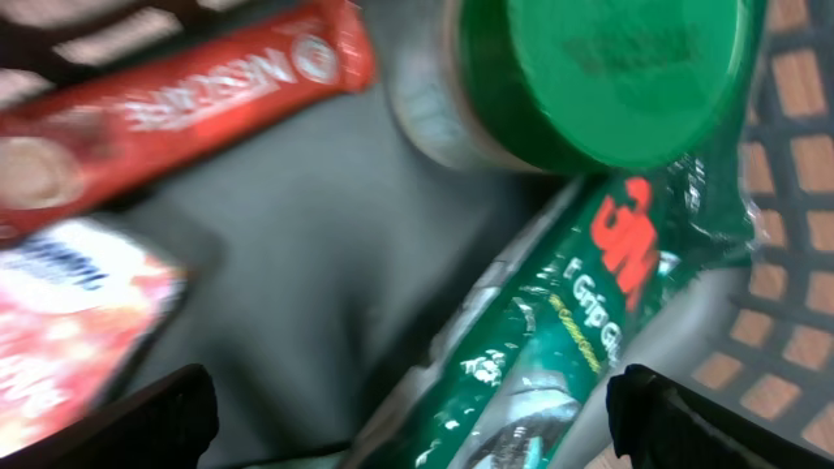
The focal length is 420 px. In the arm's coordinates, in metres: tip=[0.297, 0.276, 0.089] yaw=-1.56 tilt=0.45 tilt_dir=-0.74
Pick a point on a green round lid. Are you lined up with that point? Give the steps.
Green round lid: at (603, 78)
Spot straight below the gripper: (355, 296)
Gap right in the image ≈ 0.039 m
Gap up in the image ≈ 0.068 m
Image right, in the arm's axes = (cos(yaw), sin(yaw)) = (cos(-1.56), sin(-1.56)) = (0.011, -1.000)
Image up, in the arm's axes = (-sin(yaw), cos(yaw)) = (1.000, 0.011)
Move = gap right × image right + gap up × image up = 0.039 × (0.011, -1.000) + 0.068 × (1.000, 0.011) = (0.068, -0.038) m
New position = tip + move = (0.297, 0.276) + (0.068, -0.038) = (0.365, 0.238) m
Distance to move = √(0.068² + (-0.038)²) = 0.078 m
Lined up (within 0.02 m)? 0.078 ≥ 0.02, so no
